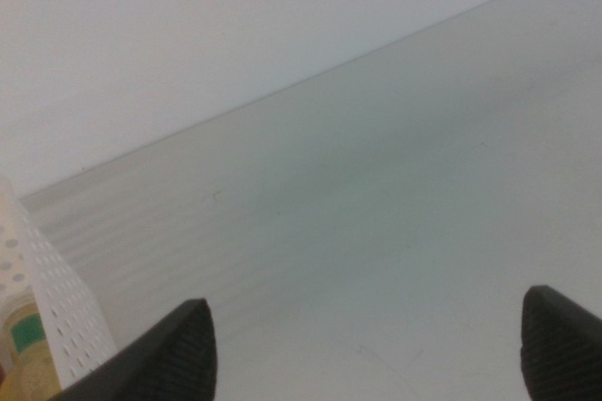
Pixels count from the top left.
Looking at the image, is the yellow tea bottle at pixel (27, 357) situated on the gripper's left or right?
=> left
Need depth of the yellow tea bottle at pixel (27, 357) from the camera.
=> 34.3 cm
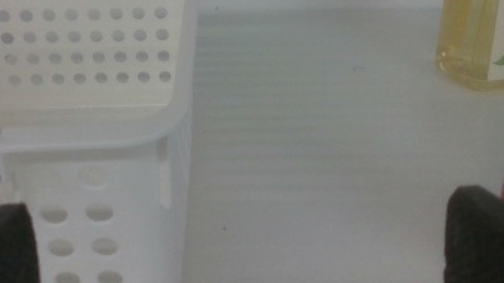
Looking at the image, is the dustbin at pixel (101, 27) situated on the gripper's left or right?
=> left
Need depth of the dustbin at pixel (101, 27) from the camera.
=> 45.3 cm
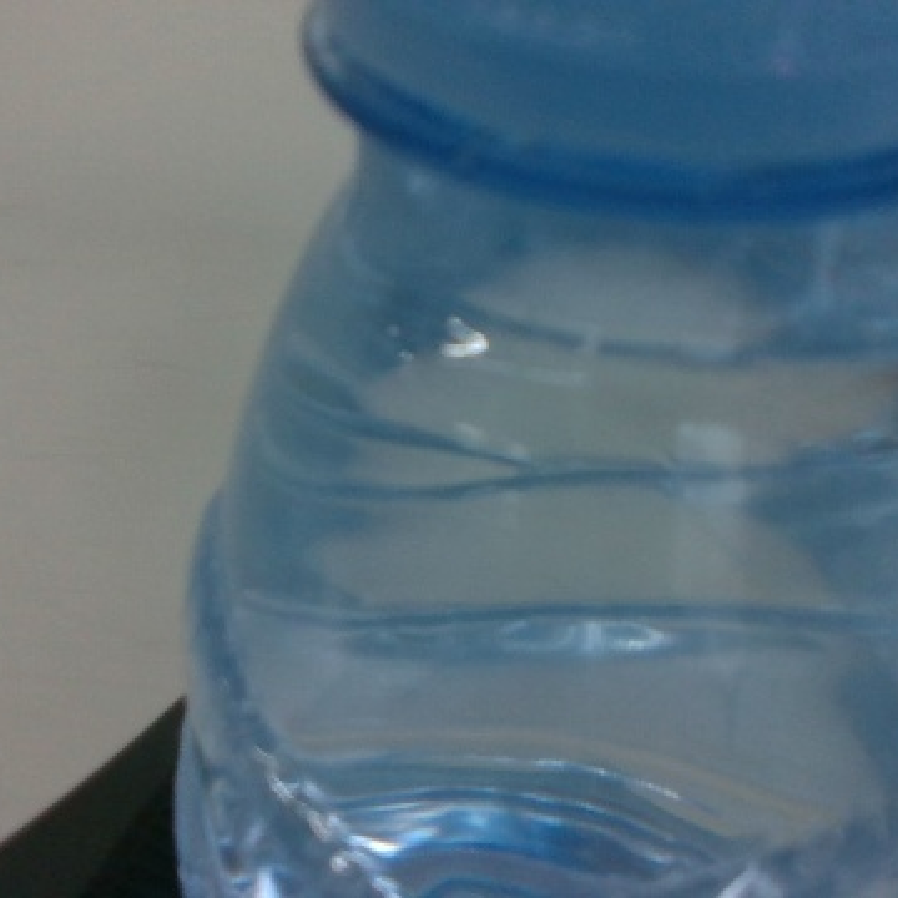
Looking at the image, is the bottle at pixel (604, 500) situated on the gripper's left or right?
=> right
Need depth of the bottle at pixel (604, 500) from the camera.
=> 24.5 cm
